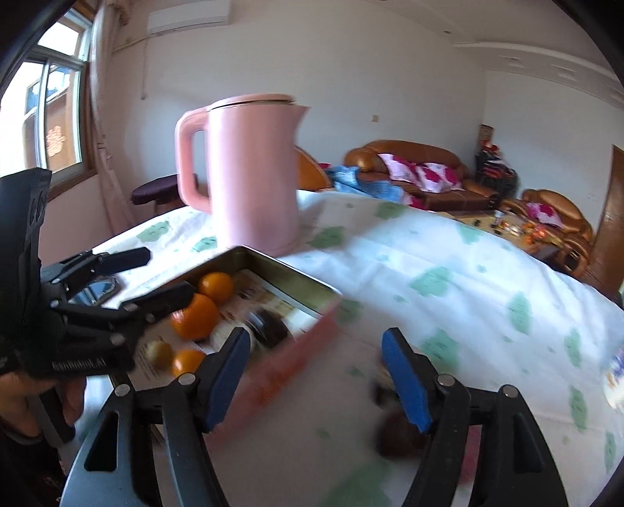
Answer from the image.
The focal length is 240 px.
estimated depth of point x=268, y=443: 137 millimeters
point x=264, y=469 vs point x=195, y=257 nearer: point x=264, y=469
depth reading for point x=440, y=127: 2744 millimeters
